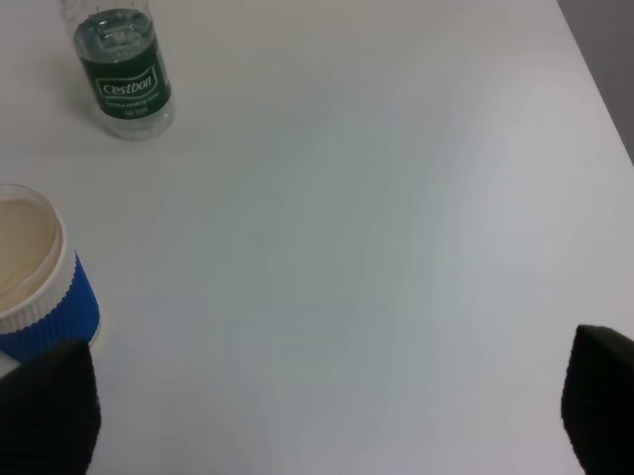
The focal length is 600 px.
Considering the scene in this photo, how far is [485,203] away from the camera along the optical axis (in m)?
0.437

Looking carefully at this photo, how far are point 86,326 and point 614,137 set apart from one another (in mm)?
418

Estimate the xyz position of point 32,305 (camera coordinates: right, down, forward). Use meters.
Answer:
(-0.135, 0.032, 0.287)

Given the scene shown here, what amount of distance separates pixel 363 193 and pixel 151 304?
167 mm

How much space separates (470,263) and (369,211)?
7.7 cm

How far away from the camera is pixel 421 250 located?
1.336 feet

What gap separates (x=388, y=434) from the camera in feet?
1.076

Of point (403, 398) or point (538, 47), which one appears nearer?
point (403, 398)

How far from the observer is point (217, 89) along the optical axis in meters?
0.493

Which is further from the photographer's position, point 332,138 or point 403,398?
point 332,138

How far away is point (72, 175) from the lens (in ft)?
1.395

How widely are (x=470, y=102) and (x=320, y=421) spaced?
303mm

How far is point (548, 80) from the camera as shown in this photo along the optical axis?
1.736ft

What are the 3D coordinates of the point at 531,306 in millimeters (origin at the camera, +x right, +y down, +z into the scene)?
(135, 44, 386)

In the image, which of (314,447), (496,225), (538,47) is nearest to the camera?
(314,447)

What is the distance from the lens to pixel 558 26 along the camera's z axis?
1.909ft

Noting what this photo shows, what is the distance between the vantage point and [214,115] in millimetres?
474

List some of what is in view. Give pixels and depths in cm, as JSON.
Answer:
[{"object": "dark green label", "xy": [130, 85], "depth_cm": 42.1}]
